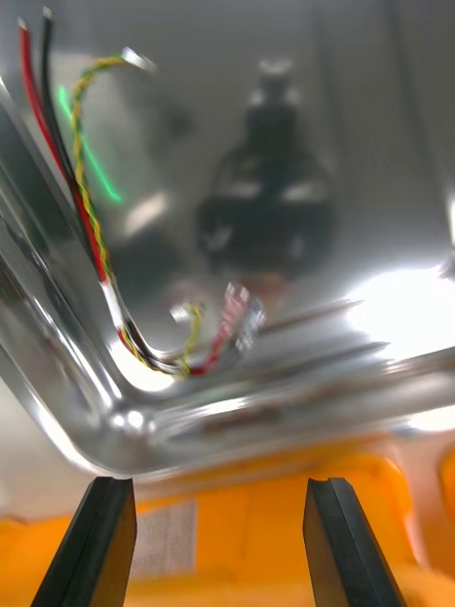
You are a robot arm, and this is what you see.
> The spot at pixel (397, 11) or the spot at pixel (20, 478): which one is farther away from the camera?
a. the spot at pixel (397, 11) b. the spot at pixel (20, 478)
b
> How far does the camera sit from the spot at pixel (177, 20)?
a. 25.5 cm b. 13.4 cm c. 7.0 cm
b
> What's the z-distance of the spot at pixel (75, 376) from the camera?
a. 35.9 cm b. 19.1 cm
b
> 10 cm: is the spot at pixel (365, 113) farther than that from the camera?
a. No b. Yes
b
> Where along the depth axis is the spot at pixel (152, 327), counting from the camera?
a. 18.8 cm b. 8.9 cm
a
